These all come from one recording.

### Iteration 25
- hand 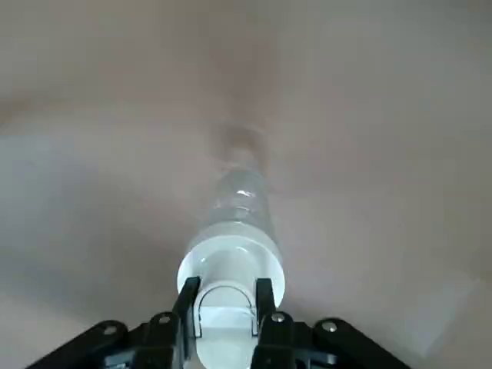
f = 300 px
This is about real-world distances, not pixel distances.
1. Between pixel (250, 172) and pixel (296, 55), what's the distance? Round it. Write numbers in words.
Sixteen centimetres
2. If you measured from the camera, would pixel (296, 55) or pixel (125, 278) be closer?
Pixel (296, 55)
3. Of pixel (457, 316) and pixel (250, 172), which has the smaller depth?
Pixel (250, 172)

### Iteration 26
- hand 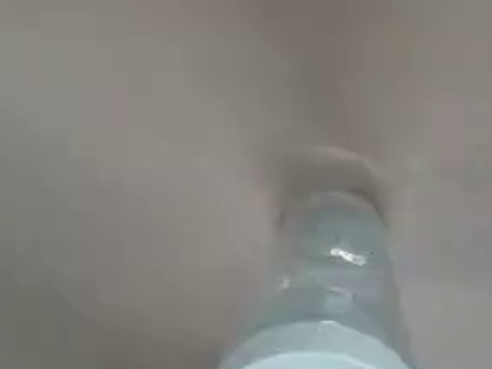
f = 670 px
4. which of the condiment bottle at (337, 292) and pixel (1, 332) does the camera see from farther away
Pixel (1, 332)
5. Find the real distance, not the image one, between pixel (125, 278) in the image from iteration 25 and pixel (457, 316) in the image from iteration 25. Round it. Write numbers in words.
Fifty-three centimetres
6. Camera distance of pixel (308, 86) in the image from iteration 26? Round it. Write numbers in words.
Thirty-six centimetres

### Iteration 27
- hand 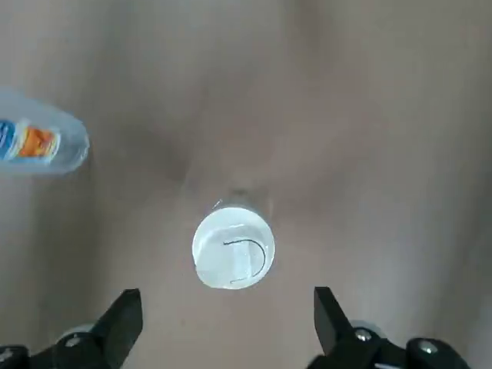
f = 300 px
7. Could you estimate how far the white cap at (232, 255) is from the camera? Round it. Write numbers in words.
Eighteen centimetres
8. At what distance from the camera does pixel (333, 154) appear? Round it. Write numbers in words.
Forty-four centimetres

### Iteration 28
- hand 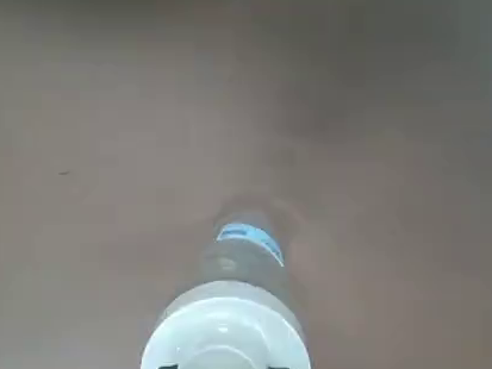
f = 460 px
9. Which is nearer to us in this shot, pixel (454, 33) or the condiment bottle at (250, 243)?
The condiment bottle at (250, 243)

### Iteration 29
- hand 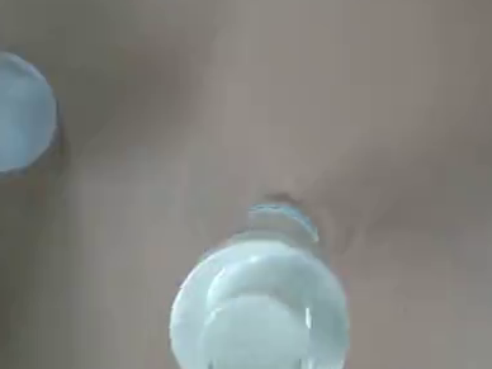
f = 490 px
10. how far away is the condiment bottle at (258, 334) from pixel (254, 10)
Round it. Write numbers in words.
Twenty-seven centimetres
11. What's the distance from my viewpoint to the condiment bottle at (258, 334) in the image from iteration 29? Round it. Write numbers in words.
Sixteen centimetres
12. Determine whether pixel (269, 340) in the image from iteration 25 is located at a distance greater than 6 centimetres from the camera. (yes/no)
Yes
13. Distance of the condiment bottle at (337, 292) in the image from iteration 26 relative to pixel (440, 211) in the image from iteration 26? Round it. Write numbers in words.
Seventeen centimetres
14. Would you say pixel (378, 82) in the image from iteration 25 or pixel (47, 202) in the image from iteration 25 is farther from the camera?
Pixel (47, 202) in the image from iteration 25
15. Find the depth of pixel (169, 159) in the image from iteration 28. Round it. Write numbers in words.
Thirty-eight centimetres
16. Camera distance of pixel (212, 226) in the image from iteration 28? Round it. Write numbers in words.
Thirty-eight centimetres
